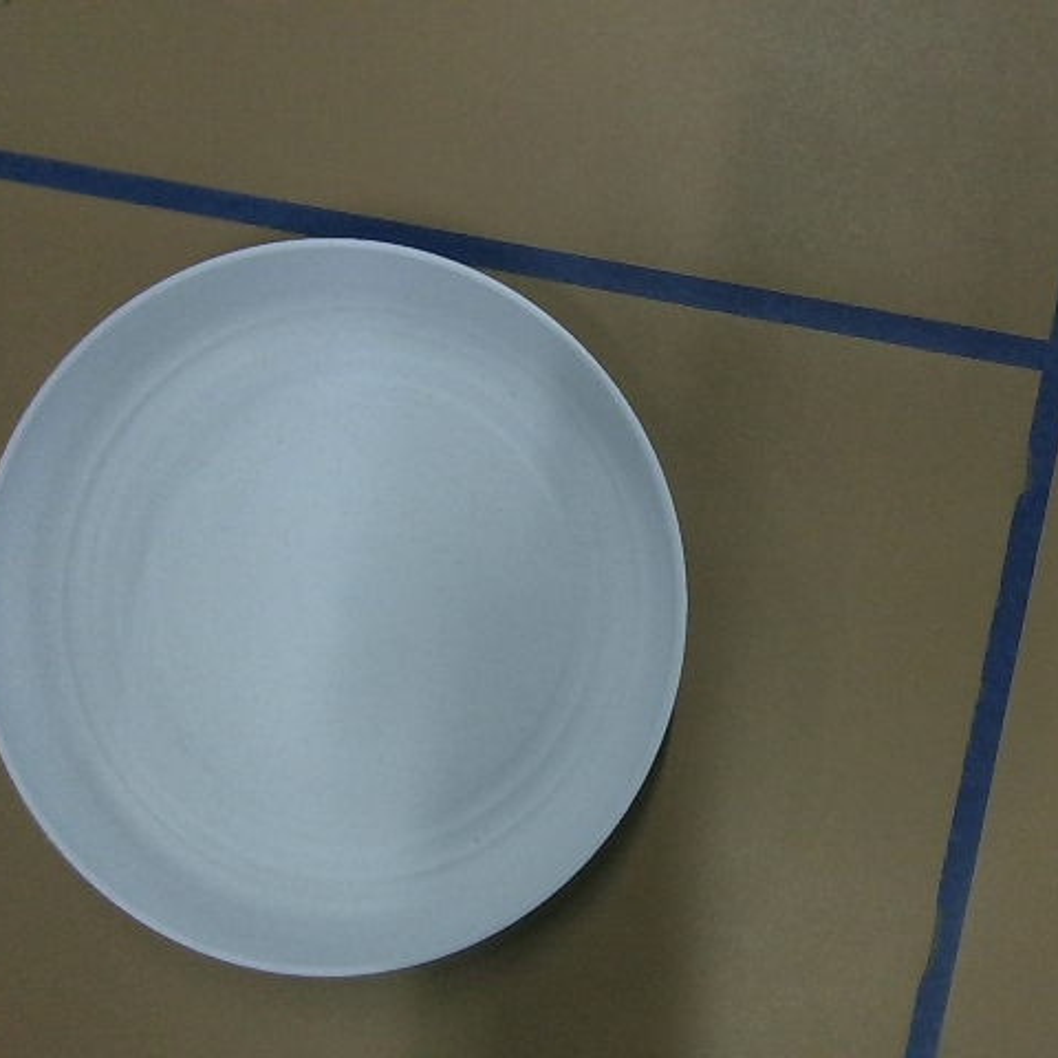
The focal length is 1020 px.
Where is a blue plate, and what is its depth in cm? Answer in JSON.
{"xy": [329, 607], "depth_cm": 33.7}
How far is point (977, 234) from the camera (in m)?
0.333
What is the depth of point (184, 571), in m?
0.336
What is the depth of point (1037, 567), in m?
0.331
